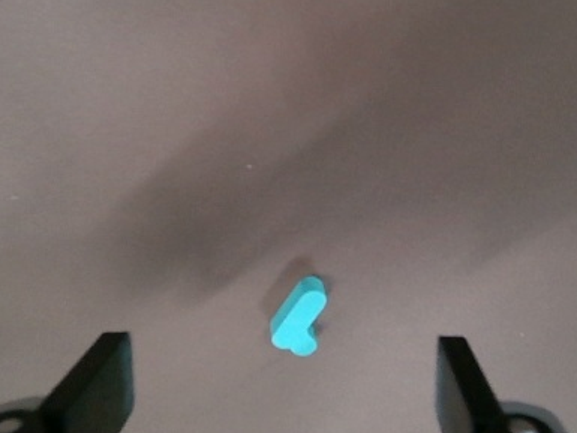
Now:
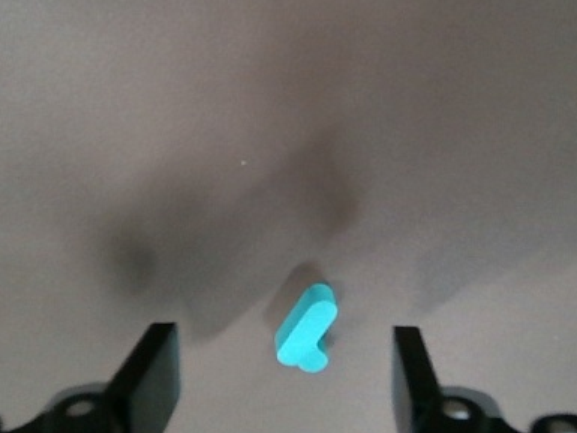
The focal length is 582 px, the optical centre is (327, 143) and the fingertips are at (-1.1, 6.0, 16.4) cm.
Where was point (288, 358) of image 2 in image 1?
[281, 343]
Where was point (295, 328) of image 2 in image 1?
[288, 316]
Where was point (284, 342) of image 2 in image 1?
[278, 328]
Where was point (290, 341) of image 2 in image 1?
[283, 327]
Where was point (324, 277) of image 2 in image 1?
[316, 270]
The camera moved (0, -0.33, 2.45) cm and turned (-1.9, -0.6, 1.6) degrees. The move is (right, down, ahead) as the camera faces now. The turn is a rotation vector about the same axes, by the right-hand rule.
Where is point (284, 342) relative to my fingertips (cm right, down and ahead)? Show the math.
Match in image 1: (278, 328)
Lens distortion: small
Without the rotation = (278, 328) rotated by (1.9, 0.6, -1.6) degrees = (289, 308)
Disparity in y = 308 - 342 = -34 px
Pixels from centre = 308 - 143 = 165 px
Depth = (focal length · move down - pixels from centre · move ahead) / disparity = (582 · (-0.33) - 165 · 2.45) / (-34) = (-192.06 - 404.25) / (-34) = -596.31 / (-34) = 17.5 cm
Right of the camera = (x - centre x) · depth / focal length = (284 - 327) · 17.5 / 582 = -1.3 cm
Down from the camera = (y - centre y) · depth / focal length = (342 - 143) · 17.5 / 582 = 6.0 cm
From the fingertips = (right, down, depth) - fingertips = (-1.3, 6.0, 17.5) - (-1.1, 6.0, 16.4) = (-0.2, 0.0, 1.1) cm
Between the fingers? maybe
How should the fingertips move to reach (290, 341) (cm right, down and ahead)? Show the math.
Match in image 1: (283, 327)
Lens distortion: small
Without the rotation = (283, 327) rotated by (1.9, 0.6, -1.6) degrees = (294, 307)
Disparity in y = 307 - 341 = -34 px
Pixels from centre = 307 - 143 = 164 px
Depth = (focal length · move down - pixels from centre · move ahead) / disparity = (582 · (-0.33) - 164 · 2.45) / (-34) = (-192.06 - 401.8) / (-34) = -593.86 / (-34) = 17.5 cm
Right of the camera = (x - centre x) · depth / focal length = (290 - 327) · 17.5 / 582 = -1.1 cm
Down from the camera = (y - centre y) · depth / focal length = (341 - 143) · 17.5 / 582 = 6.0 cm
From the fingertips = (right, down, depth) - fingertips = (-1.1, 6.0, 17.5) - (-1.1, 6.0, 16.4) = (0.0, 0.0, 1.1) cm
Between the fingers? maybe
